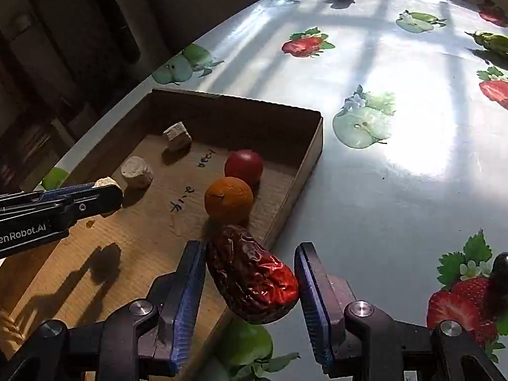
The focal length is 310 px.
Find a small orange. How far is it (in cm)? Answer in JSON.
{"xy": [228, 197], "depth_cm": 21.3}
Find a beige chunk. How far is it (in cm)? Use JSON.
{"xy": [136, 173], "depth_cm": 26.7}
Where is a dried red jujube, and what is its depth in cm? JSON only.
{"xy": [258, 287], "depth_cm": 10.0}
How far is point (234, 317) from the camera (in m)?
0.18
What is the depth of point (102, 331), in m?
0.07
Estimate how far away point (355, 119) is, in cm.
27.7
